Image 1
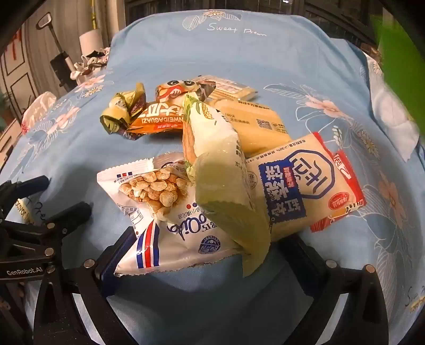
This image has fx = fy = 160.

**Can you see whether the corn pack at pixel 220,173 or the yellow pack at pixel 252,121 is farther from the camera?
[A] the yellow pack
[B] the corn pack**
A

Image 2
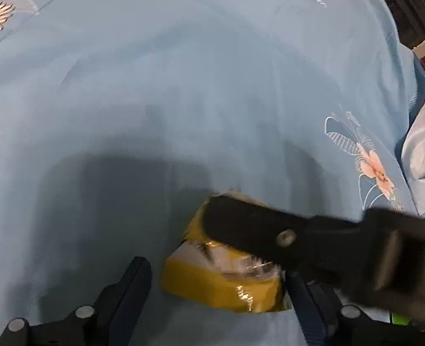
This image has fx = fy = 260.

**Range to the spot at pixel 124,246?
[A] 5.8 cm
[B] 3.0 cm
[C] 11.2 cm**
C

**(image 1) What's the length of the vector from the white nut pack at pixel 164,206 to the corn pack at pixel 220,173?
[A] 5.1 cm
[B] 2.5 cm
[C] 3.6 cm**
C

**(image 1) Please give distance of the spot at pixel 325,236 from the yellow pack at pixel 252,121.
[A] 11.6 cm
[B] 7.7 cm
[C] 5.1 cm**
A

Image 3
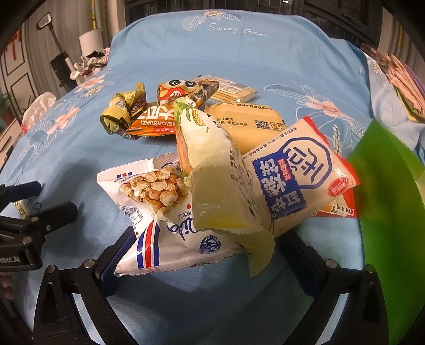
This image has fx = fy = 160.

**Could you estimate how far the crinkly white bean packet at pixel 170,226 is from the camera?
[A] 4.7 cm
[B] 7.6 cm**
B

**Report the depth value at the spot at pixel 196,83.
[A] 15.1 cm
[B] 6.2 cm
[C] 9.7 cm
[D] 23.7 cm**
A

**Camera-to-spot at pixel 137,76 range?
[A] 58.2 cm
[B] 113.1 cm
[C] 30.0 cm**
C

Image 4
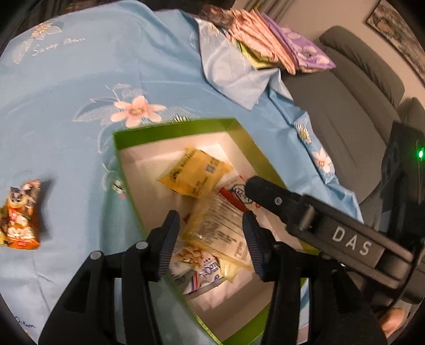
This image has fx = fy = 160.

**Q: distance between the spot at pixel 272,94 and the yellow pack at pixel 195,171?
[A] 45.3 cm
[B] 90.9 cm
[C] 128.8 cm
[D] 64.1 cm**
A

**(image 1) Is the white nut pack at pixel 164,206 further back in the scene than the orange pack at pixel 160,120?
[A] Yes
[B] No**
B

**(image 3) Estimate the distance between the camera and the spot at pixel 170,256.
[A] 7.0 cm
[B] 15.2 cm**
A

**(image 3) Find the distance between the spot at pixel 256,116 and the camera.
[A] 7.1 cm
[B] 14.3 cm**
B

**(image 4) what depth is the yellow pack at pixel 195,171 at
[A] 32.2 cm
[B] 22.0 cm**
B

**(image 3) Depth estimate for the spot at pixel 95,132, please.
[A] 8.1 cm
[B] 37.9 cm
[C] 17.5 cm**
C

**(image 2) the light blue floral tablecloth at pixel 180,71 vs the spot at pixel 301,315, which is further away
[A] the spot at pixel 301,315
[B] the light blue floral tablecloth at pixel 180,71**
B

